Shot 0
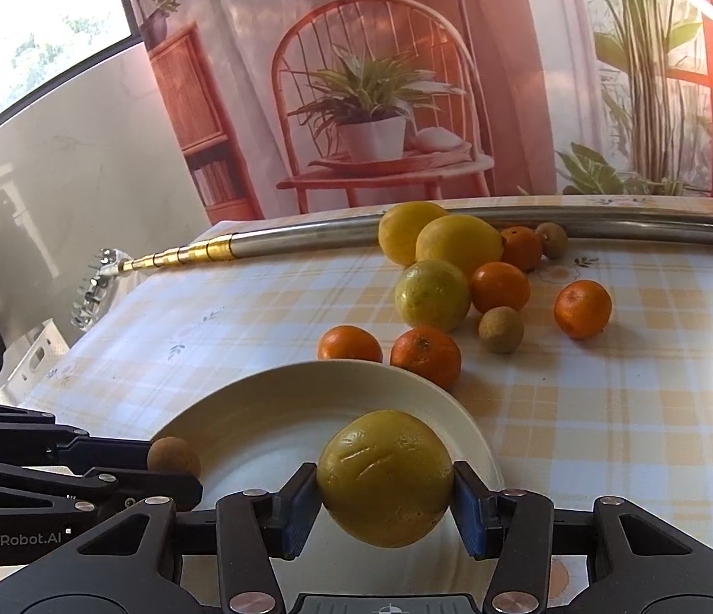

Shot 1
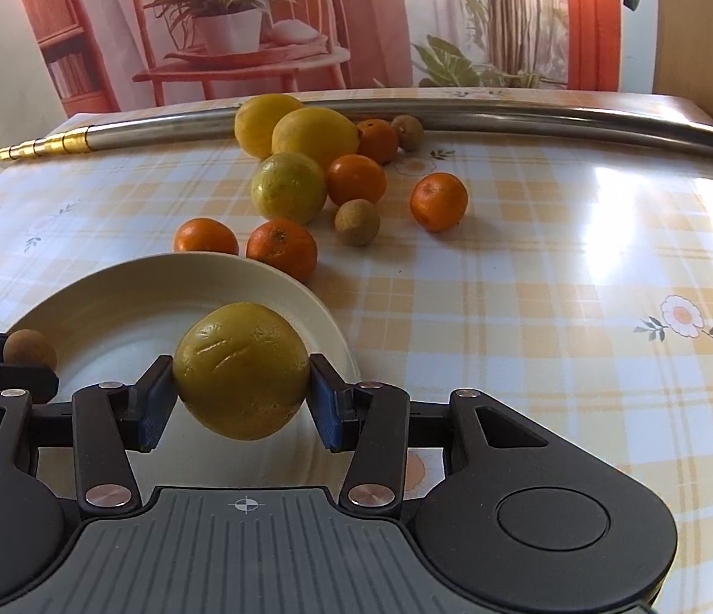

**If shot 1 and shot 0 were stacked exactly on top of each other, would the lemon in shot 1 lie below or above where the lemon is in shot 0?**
above

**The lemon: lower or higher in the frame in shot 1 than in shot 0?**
higher

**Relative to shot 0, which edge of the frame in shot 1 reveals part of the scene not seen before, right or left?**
right

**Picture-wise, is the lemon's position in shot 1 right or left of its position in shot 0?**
left

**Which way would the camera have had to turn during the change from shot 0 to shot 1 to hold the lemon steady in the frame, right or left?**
left

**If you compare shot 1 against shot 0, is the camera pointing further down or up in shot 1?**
down

